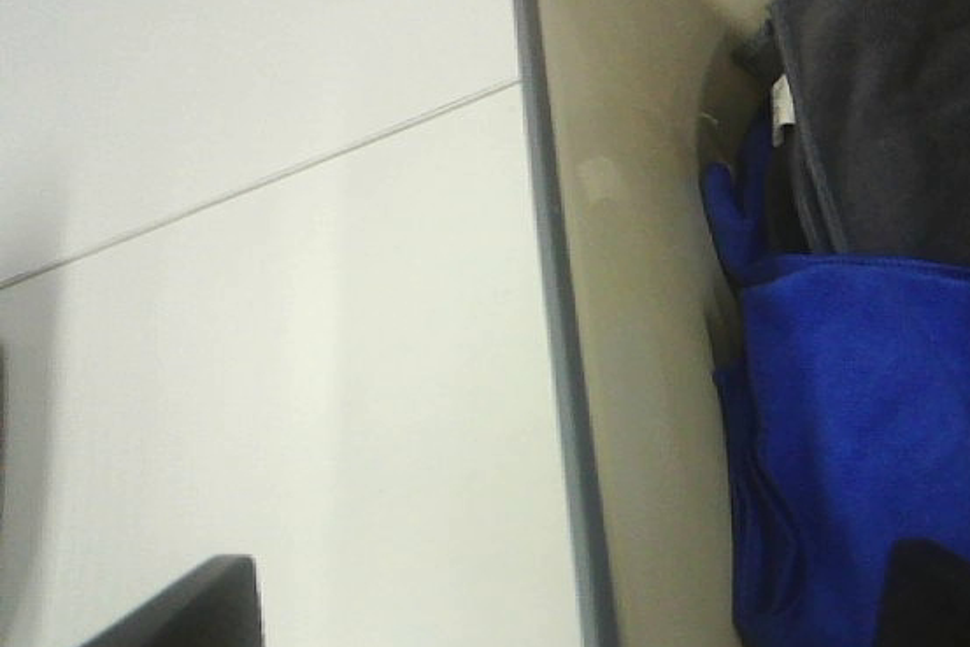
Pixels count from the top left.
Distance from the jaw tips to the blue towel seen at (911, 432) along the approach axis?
16.1cm
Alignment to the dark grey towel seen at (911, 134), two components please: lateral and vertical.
right: 13.7cm and up: 4.1cm
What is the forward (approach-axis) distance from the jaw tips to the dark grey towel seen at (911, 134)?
24.2cm
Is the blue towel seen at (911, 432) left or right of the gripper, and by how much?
right: 11.8cm
